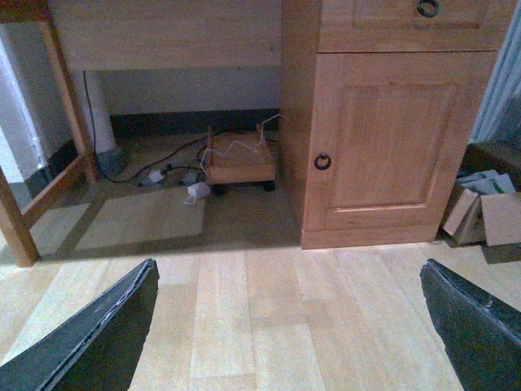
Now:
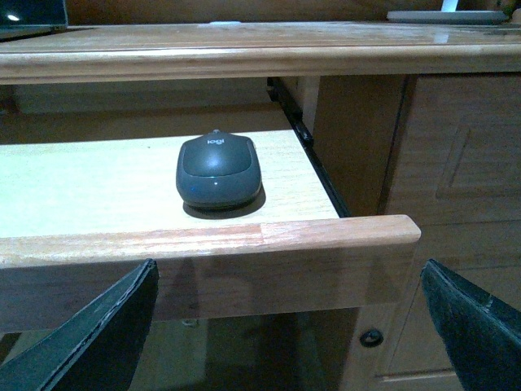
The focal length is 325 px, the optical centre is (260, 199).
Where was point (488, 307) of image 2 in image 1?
on the gripper
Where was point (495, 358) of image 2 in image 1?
on the gripper
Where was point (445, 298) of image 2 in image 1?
on the gripper
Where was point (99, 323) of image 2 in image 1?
on the gripper
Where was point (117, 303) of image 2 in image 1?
on the gripper
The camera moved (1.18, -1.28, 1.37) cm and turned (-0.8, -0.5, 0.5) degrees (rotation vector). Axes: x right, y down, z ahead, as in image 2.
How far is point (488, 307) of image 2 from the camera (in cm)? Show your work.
Same point in image 1: it moves with the camera, so can't triangulate
Estimated depth ≈ 7.7 cm
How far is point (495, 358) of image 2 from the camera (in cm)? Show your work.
Same point in image 1: it moves with the camera, so can't triangulate
Estimated depth ≈ 7.4 cm
